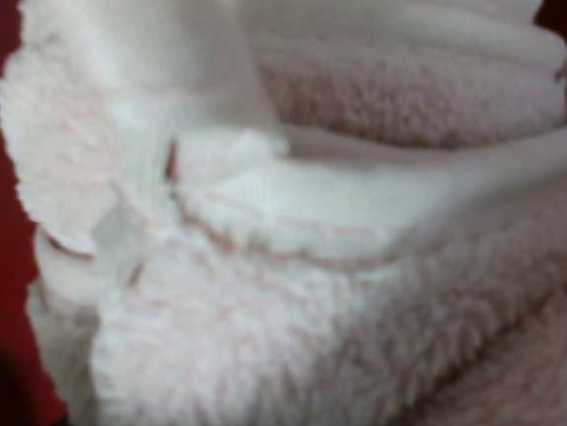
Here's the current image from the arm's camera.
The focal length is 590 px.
Q1. the depth at the spot at pixel (6, 204)?
1: 0.09 meters 2: 0.17 meters
A1. 2

Q2. From where this photo was taken, how far away is the spot at pixel (2, 29)?
1: 0.14 meters 2: 0.09 meters
A2. 1

Q3. What is the depth value of the spot at pixel (3, 4)?
1: 0.14 meters 2: 0.07 meters
A3. 1

Q4. Find the depth of the spot at pixel (16, 348).
1: 0.19 meters 2: 0.76 meters 3: 0.38 meters
A4. 1

Q5. What's the camera's distance to the spot at pixel (2, 212)?
1: 0.08 meters 2: 0.17 meters
A5. 2

